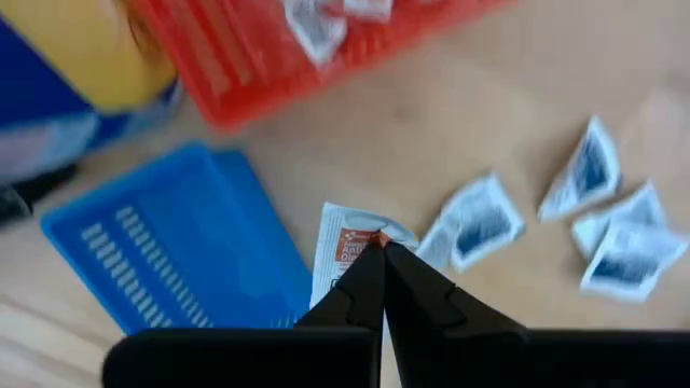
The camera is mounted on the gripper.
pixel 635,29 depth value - 175 millimeters.
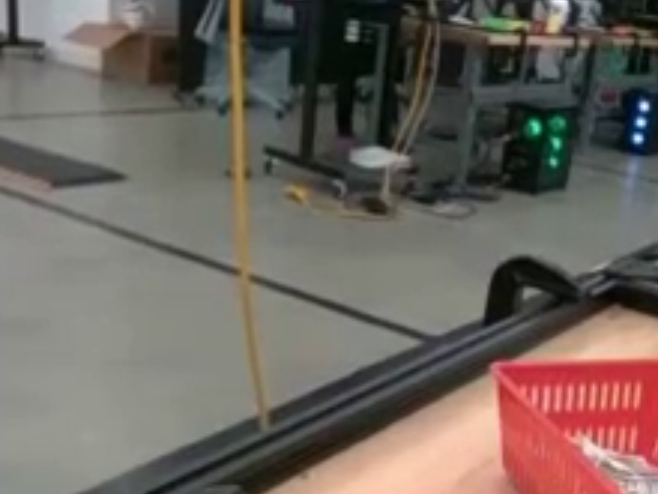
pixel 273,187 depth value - 3657 millimeters.
